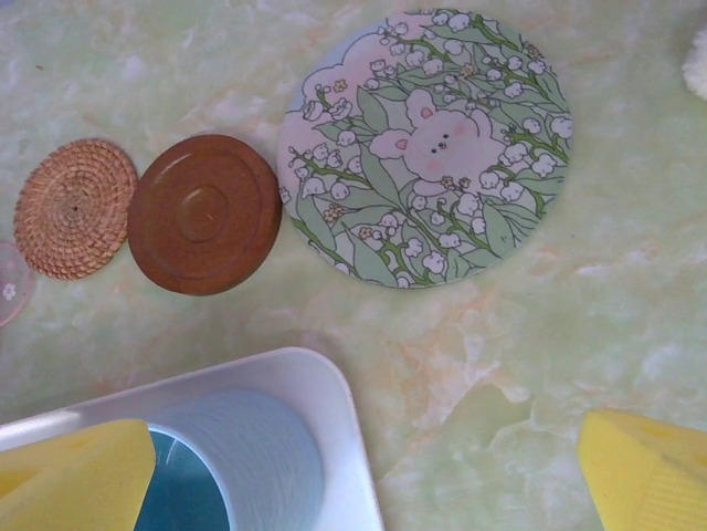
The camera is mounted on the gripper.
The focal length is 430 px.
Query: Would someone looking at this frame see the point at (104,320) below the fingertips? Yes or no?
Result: no
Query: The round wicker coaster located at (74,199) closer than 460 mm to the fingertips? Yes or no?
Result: yes
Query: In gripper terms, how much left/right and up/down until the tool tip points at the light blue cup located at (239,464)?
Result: left by 51 mm, down by 79 mm
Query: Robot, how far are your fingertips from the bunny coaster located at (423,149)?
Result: 203 mm
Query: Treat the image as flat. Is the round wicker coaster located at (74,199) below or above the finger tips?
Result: above
